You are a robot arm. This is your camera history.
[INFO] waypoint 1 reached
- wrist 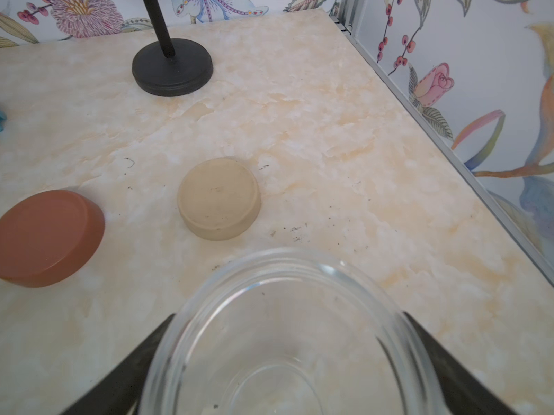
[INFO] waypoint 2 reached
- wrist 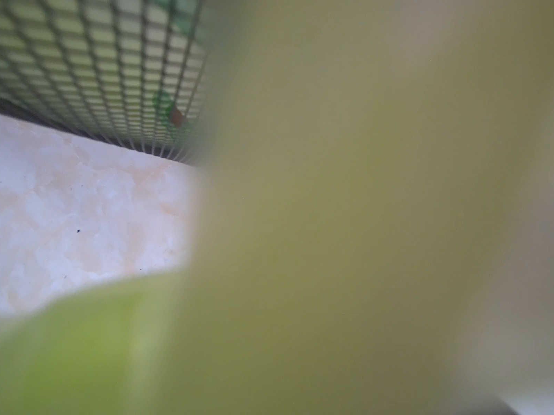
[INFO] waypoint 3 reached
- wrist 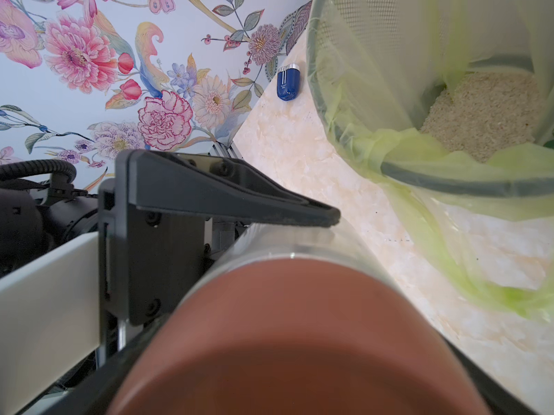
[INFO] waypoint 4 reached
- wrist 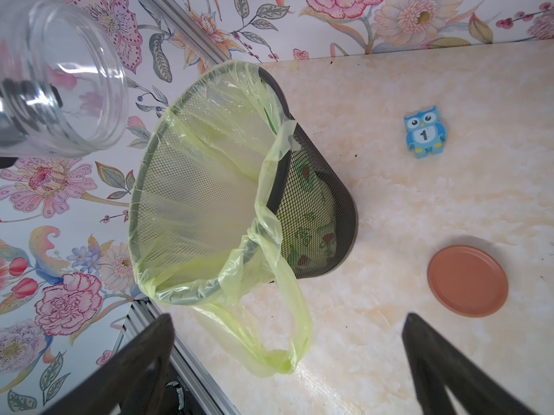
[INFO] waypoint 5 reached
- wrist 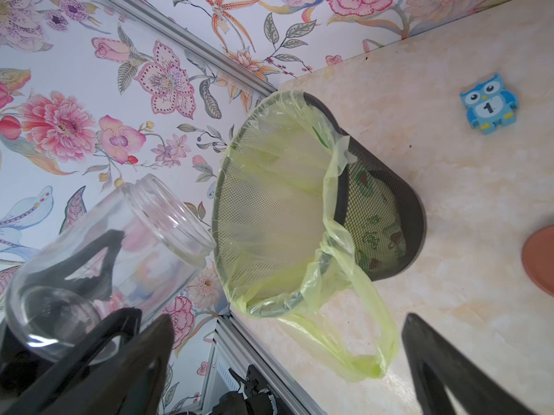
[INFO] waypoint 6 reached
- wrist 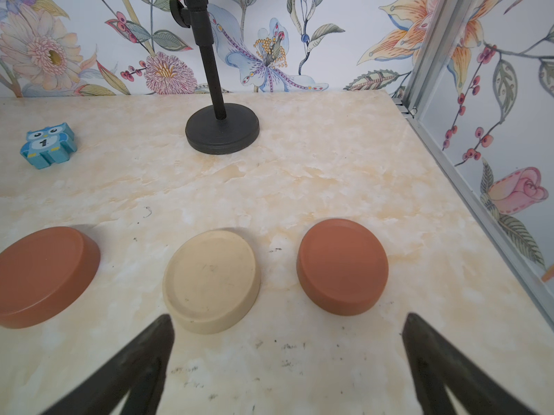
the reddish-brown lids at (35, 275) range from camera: 21.1 centimeters.
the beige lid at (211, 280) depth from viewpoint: 20.4 centimeters.
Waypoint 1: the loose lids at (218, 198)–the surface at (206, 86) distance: 19.2 centimeters.
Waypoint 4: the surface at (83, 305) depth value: 64.9 centimeters.
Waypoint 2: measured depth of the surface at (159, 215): 17.9 centimeters.
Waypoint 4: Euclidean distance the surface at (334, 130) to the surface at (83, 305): 76.2 centimeters.
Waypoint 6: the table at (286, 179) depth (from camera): 30.2 centimeters.
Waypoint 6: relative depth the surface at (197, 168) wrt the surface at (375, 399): 14.9 centimeters.
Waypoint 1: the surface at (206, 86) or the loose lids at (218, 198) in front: The loose lids at (218, 198).
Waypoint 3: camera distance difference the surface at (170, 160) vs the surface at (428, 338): 3.0 centimeters.
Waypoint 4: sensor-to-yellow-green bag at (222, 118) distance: 30.0 centimeters.
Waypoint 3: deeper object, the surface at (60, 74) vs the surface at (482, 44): The surface at (60, 74).
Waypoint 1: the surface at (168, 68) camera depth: 33.3 centimeters.
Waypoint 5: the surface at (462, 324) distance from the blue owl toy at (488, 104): 28.9 centimeters.
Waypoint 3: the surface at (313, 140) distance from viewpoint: 48.6 centimeters.
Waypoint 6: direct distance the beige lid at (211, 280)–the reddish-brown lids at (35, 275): 15.0 centimeters.
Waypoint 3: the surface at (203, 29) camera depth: 49.3 centimeters.
